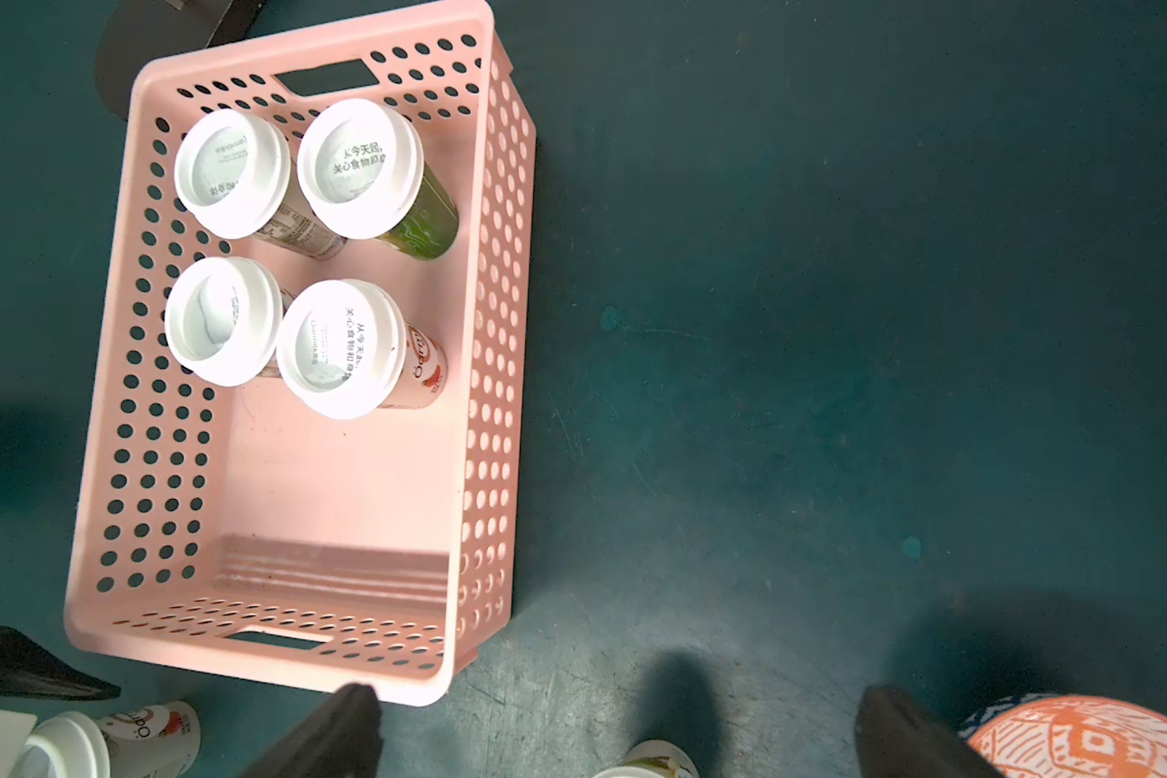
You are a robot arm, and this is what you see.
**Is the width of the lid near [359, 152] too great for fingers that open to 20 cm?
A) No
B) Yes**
A) No

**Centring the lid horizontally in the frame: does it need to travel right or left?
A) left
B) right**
B) right

